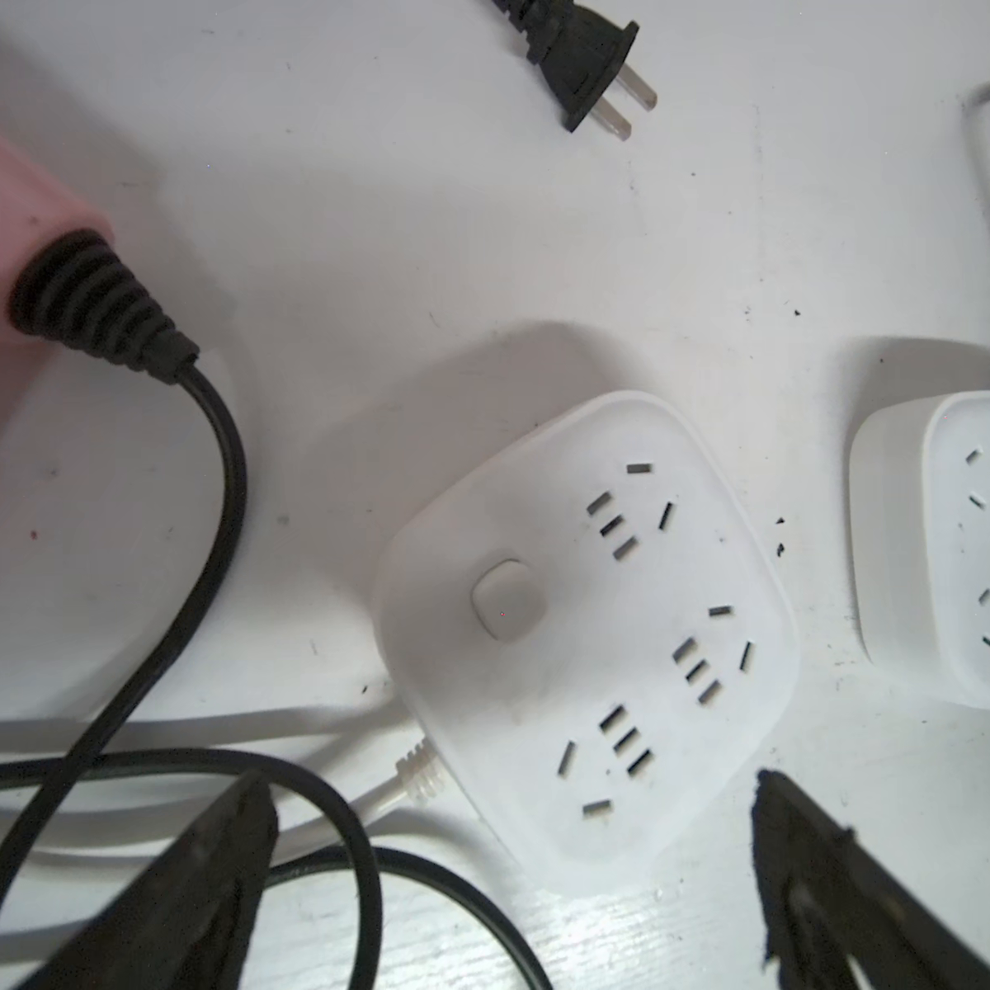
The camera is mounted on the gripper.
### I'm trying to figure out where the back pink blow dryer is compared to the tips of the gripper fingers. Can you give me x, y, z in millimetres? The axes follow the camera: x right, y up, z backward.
-91, 94, -11

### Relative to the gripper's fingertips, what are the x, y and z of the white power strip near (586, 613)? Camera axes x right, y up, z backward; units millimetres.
19, 21, -40

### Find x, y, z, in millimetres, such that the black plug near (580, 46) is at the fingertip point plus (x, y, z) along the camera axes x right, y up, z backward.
21, 167, -63

